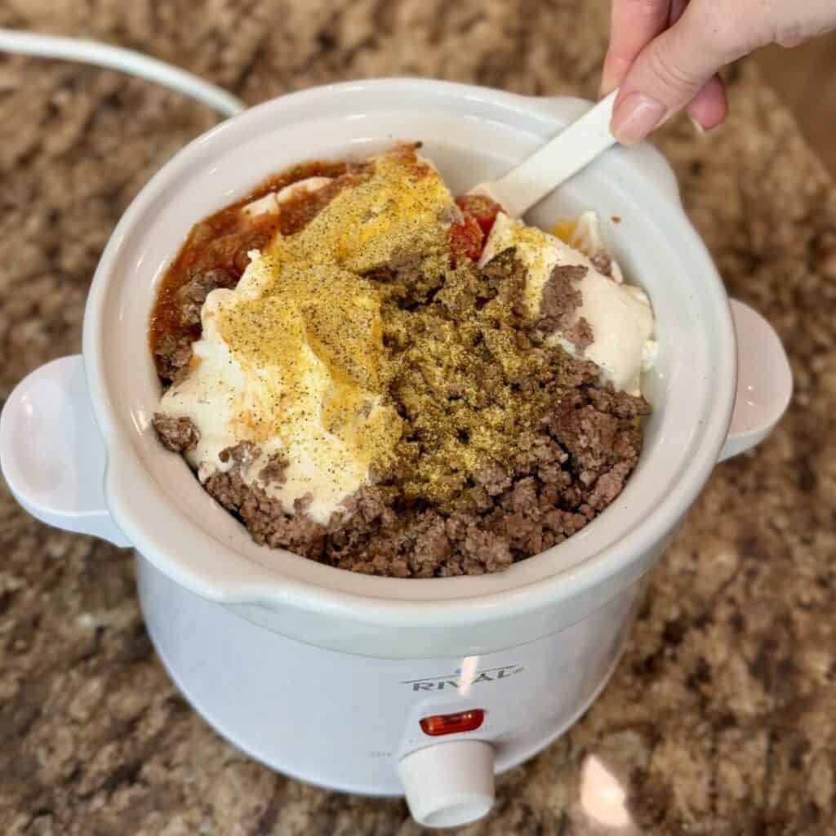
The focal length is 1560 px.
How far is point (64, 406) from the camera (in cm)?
46.6
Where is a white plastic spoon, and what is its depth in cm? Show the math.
Position in the image: (554, 161)
Opposite edges: (497, 202), (616, 95)
Apparent size = sqrt((616 - 497)^2 + (202 - 95)^2) = 160 px
Physical size: about 5.2 cm
Depth = focal length * physical size / apparent size = 1560 * 5.2 / 160 = 50.7 cm
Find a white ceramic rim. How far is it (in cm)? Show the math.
Position in the image: (329, 580)
Opposite edges: (99, 424), (716, 460)
Apparent size = sqrt((716 - 99)^2 + (460 - 424)^2) = 618 px
Physical size: about 16.5 cm
Depth = focal length * physical size / apparent size = 1560 * 16.5 / 618 = 41.7 cm
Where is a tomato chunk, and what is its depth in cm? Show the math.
Position in the image: (465, 240)
Opposite edges: (460, 264), (470, 215)
Apparent size = sqrt((470 - 460)^2 + (264 - 215)^2) = 50 px
Physical size: about 1.6 cm
Depth = focal length * physical size / apparent size = 1560 * 1.6 / 50 = 49.9 cm
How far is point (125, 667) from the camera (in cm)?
55.1
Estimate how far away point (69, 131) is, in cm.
67.5
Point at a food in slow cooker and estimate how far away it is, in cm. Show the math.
Position in the image: (402, 371)
Opposite edges: (154, 316), (648, 412)
Apparent size = sqrt((648 - 154)^2 + (412 - 316)^2) = 503 px
Physical size: about 14.9 cm
Depth = focal length * physical size / apparent size = 1560 * 14.9 / 503 = 46.2 cm
